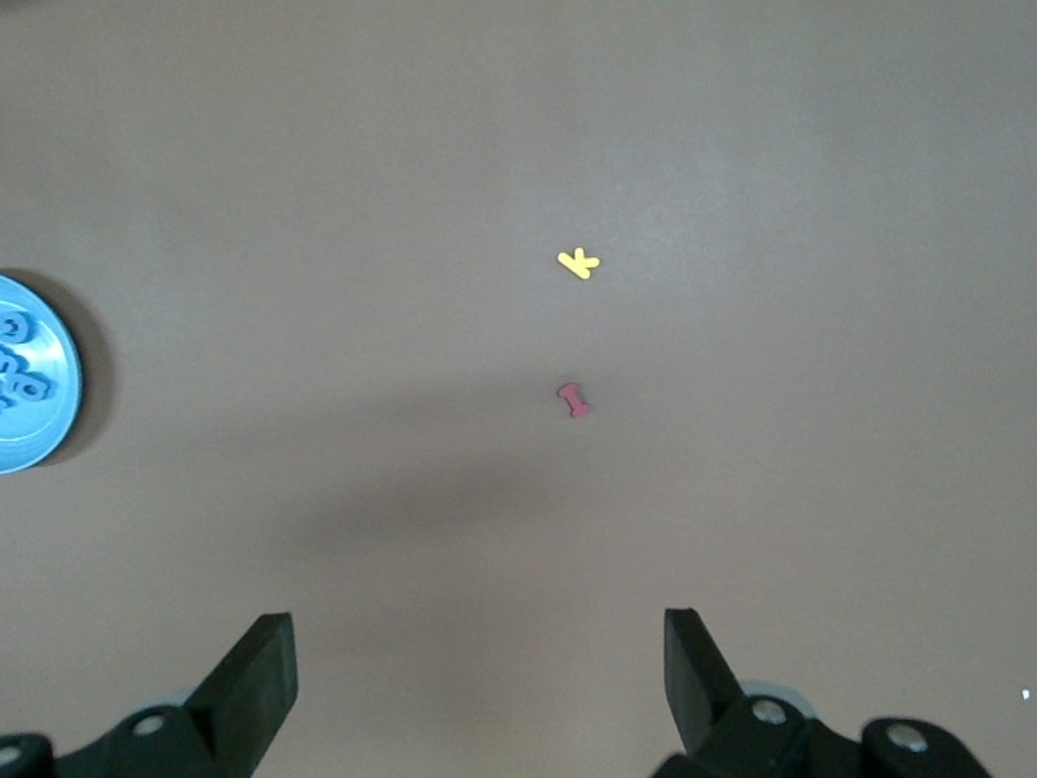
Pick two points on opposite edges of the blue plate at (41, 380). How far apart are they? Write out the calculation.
Real span ~ 15.6 cm
Edge pixels: (40, 299), (40, 461)
Span in the image = 461 - 299 = 162 px
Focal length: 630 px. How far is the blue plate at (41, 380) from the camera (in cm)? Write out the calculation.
Depth = focal length * real span / span in the image = 630 * 15.6 / 162 = 60.7 cm
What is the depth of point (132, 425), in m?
0.62
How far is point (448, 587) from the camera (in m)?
0.62
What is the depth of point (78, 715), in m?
0.67
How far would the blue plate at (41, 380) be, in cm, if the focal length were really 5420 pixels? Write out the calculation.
Depth = focal length * real span / span in the image = 5420 * 15.6 / 162 = 521.9 cm
